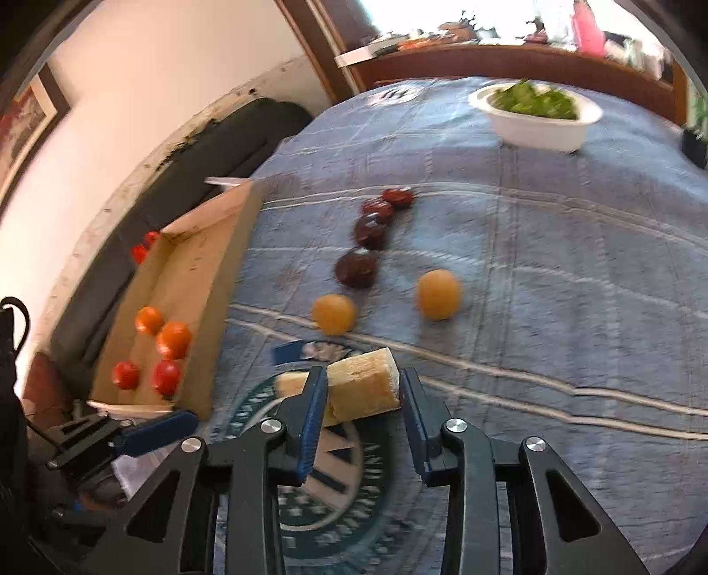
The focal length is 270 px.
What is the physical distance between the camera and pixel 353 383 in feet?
0.39

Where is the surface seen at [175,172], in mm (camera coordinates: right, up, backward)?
(-803, 574, -877)

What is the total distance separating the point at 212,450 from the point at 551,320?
0.541 ft

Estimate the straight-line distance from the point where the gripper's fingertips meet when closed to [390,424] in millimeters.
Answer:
28

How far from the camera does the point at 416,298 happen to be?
6.04 inches

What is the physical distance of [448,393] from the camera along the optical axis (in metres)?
0.13

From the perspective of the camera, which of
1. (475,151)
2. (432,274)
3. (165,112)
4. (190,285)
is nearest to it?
(432,274)

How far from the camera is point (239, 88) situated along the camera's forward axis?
97.4cm

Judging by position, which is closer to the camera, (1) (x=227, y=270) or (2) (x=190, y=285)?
(1) (x=227, y=270)

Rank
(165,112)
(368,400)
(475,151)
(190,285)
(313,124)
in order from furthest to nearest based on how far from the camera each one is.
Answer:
1. (165,112)
2. (313,124)
3. (190,285)
4. (475,151)
5. (368,400)

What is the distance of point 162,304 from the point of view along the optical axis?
28.6 cm

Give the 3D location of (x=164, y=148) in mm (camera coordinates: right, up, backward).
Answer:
(-954, 760, -902)

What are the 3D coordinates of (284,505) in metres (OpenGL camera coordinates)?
(-0.043, -0.113, -0.118)

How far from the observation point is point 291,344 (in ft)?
0.60

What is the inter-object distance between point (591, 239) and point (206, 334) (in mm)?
298

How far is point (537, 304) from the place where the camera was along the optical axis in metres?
0.13

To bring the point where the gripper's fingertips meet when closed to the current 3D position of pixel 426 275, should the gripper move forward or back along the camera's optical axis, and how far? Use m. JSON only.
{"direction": "forward", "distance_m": 0.021}

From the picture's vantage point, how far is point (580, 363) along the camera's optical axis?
0.341ft

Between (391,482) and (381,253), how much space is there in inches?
6.03

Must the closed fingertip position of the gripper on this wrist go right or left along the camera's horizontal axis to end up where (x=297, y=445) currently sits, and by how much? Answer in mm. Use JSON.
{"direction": "left", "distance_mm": 20}

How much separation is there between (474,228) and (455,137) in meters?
0.17

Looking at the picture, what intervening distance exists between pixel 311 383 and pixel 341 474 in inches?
2.40

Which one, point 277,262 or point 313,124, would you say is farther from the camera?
point 313,124

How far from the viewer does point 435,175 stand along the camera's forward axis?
233 millimetres

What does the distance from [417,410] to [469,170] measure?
224mm

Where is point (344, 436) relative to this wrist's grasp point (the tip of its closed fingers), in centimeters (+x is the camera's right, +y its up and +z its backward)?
(-1.0, -3.4, -0.5)
